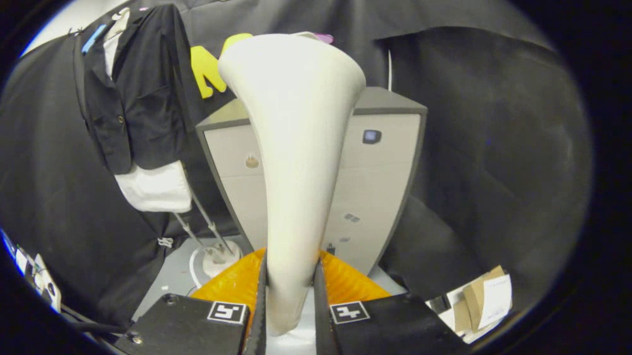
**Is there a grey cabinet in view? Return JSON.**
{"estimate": true}

